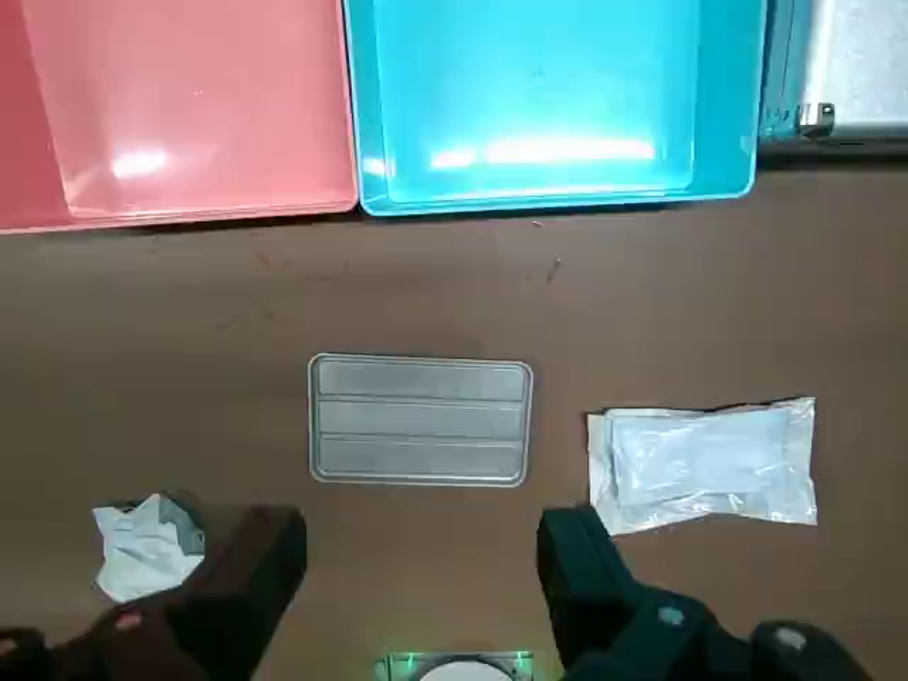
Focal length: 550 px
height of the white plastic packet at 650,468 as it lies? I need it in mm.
34
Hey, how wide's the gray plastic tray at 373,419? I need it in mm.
141
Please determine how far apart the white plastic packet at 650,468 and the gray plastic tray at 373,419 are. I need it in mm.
301
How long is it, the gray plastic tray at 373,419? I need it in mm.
237
